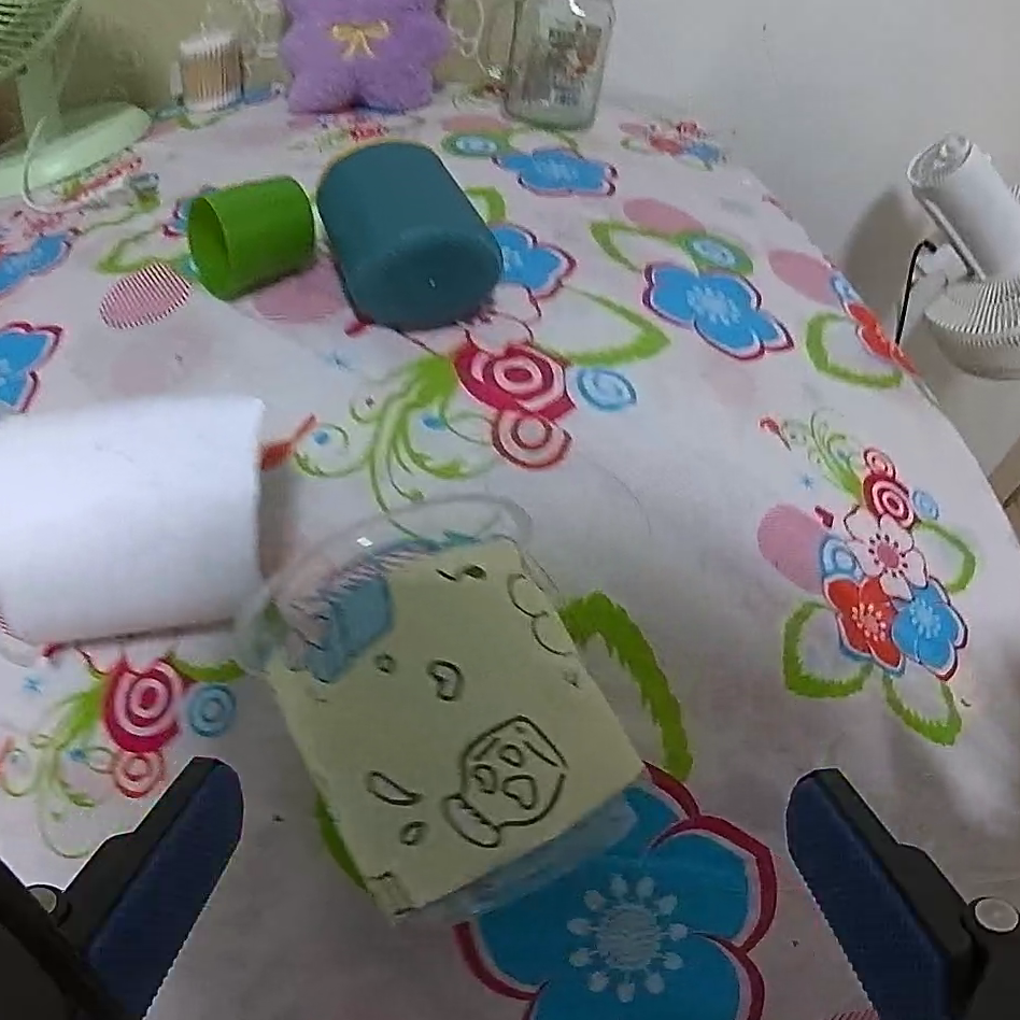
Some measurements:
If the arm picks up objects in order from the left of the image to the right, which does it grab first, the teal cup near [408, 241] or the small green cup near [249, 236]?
the small green cup
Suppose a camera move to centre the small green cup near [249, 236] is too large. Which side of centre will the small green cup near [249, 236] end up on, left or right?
right
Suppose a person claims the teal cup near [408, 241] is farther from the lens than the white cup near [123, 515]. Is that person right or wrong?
right
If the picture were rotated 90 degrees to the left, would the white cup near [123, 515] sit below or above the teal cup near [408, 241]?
below
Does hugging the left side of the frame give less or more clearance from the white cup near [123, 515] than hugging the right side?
less
